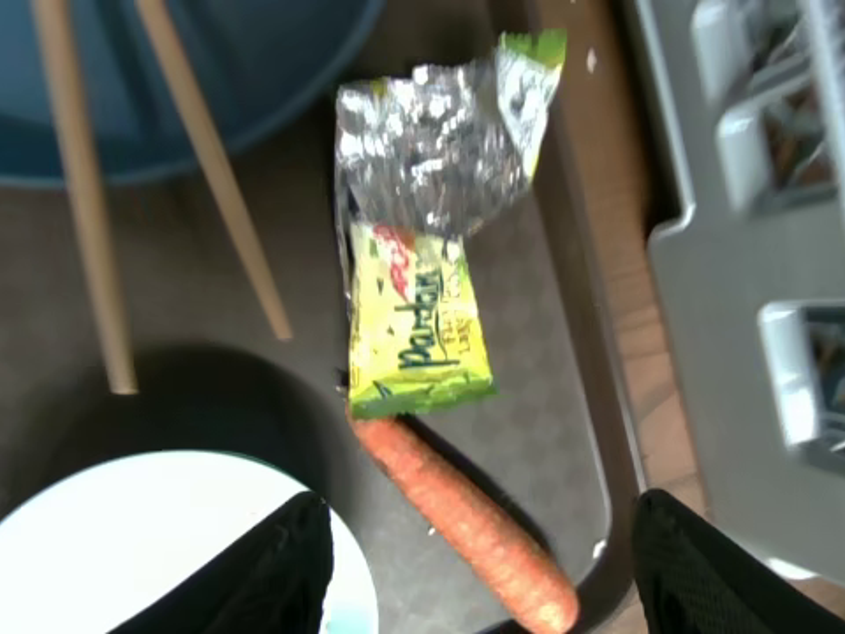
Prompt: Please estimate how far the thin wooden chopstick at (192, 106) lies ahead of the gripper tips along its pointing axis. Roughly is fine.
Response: 10 cm

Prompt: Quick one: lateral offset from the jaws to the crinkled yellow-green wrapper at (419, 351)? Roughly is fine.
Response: 2 cm to the left

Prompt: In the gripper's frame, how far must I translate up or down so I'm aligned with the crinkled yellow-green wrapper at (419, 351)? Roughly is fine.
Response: 4 cm down

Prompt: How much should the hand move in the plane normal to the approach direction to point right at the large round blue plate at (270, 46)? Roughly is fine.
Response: 7 cm to the left, 7 cm up

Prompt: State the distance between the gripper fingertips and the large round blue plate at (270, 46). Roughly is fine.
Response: 18 cm

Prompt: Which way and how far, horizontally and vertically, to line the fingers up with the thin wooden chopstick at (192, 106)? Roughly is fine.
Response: 8 cm to the left, 6 cm up

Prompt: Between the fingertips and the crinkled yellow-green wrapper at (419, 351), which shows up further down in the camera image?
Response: the fingertips

